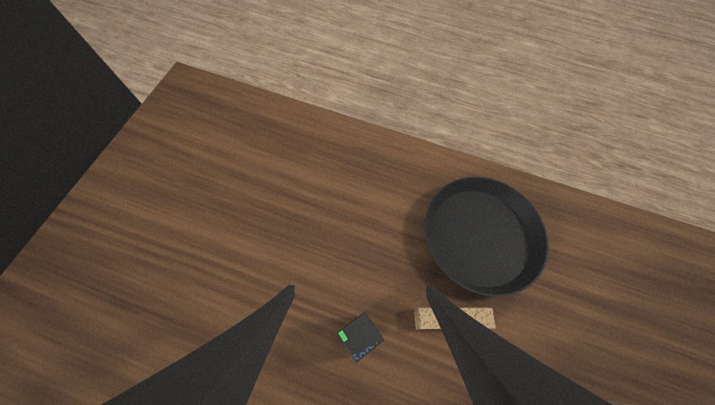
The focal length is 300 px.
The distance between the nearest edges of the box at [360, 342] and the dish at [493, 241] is 2.8 inches.
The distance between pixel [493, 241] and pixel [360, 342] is 6.0 inches.
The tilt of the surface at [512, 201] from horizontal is 58°.
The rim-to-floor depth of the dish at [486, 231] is 0.5 inches.
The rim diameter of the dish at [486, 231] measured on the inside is 4.0 inches.
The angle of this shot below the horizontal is 67°.
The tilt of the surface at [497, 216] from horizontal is 0°.
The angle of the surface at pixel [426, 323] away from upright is 89°.
